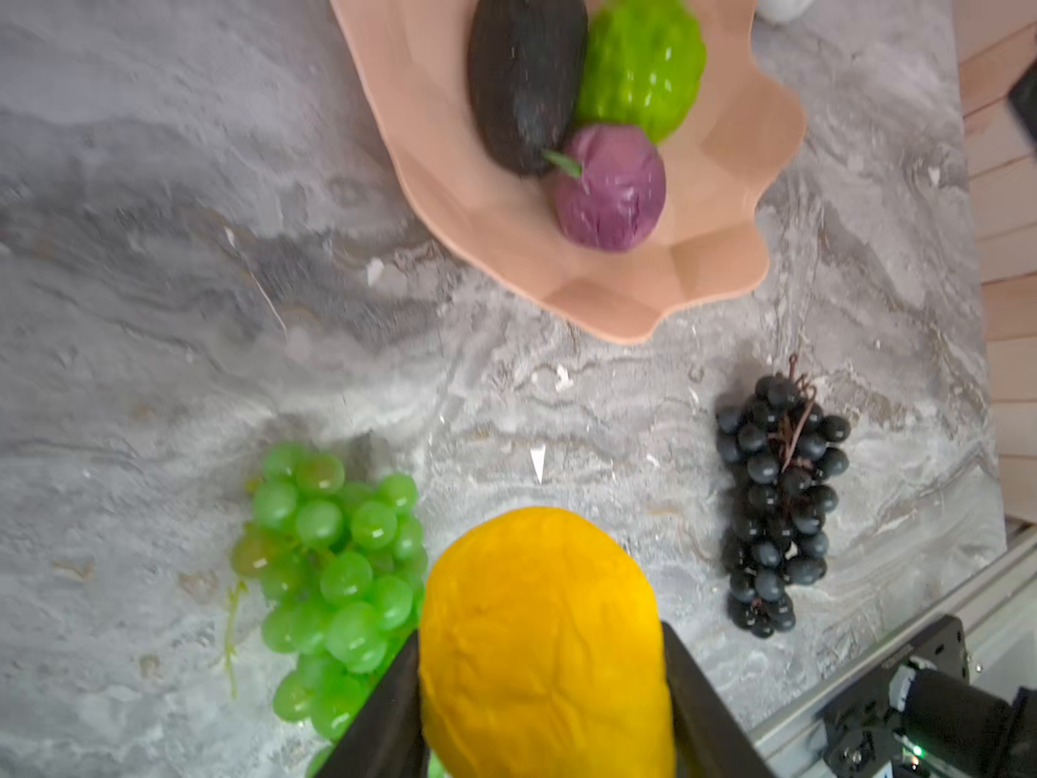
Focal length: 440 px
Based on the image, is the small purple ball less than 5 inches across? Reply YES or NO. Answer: YES.
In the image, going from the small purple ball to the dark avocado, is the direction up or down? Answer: Up.
